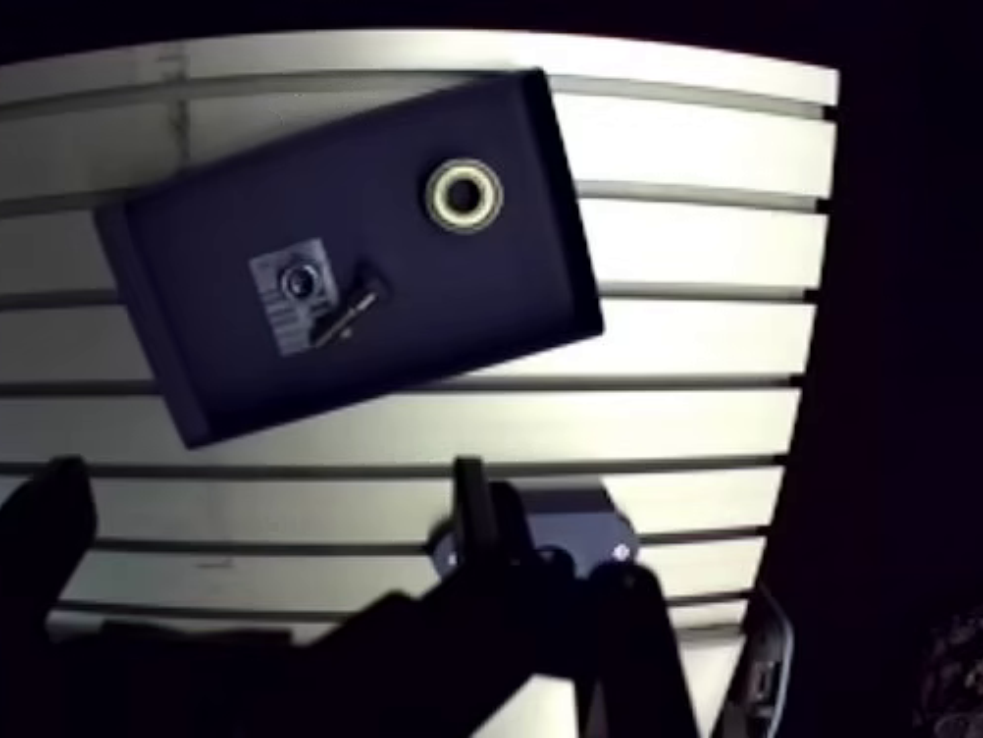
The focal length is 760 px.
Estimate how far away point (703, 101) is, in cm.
33.0
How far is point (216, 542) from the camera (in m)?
0.420
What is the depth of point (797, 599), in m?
1.600
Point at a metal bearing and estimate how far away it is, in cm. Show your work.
Pixel: (462, 214)
Endpoints: (426, 196), (503, 196)
Span in the image = 503 - 426 = 77 px
Actual span ~ 3.4 cm
Distance = focal length * actual span / span in the image = 760 * 3.4 / 77 = 33.6 cm
